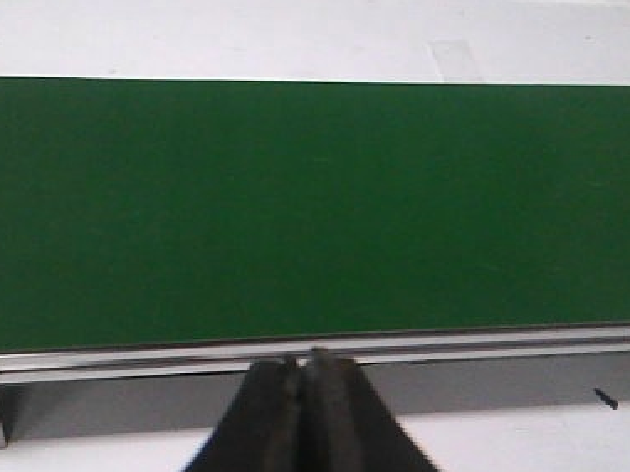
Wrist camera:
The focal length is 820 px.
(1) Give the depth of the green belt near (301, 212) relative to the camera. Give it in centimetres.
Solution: Estimated at 36.1 centimetres.
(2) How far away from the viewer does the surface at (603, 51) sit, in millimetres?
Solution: It's roughly 591 millimetres from the lens.
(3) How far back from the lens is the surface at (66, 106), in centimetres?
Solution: 38.1 centimetres, roughly.
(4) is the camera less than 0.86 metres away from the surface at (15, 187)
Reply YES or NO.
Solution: YES
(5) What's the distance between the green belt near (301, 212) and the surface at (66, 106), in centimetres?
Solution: ~12.2 centimetres
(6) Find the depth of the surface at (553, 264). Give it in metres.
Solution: Maybe 0.364 metres.
